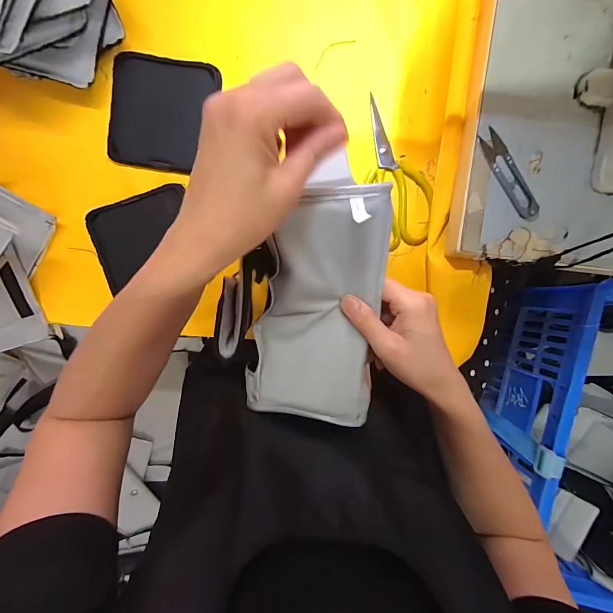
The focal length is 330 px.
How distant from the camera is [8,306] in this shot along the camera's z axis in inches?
15.19

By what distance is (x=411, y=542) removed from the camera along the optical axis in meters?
0.220

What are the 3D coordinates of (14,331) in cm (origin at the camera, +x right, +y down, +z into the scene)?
(-35.2, 3.0, 39.5)

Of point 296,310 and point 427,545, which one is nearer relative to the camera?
point 427,545

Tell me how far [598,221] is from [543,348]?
270 mm

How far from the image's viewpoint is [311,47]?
402mm

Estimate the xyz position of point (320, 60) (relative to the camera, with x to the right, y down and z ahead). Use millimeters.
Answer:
(17, -304, 405)

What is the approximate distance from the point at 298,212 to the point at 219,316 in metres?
0.115

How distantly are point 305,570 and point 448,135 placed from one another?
0.439 m

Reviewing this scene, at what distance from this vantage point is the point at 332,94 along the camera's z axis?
1.350ft

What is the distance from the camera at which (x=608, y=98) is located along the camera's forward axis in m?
0.335

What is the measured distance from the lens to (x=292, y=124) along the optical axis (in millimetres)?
188

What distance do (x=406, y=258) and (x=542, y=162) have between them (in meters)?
0.170

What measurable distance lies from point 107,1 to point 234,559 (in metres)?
0.544

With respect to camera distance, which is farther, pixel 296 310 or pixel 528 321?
pixel 528 321

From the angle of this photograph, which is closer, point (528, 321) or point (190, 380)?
point (190, 380)

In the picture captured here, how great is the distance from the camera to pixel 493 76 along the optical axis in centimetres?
33.8

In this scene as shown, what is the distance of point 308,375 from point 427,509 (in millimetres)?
145

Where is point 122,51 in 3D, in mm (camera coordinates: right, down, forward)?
(-214, -297, 382)

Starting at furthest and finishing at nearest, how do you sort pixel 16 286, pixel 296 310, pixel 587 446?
pixel 587 446
pixel 16 286
pixel 296 310

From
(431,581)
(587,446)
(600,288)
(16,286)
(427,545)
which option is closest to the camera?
(431,581)

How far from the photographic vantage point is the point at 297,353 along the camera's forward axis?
1.062 ft

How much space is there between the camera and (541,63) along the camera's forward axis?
339 mm
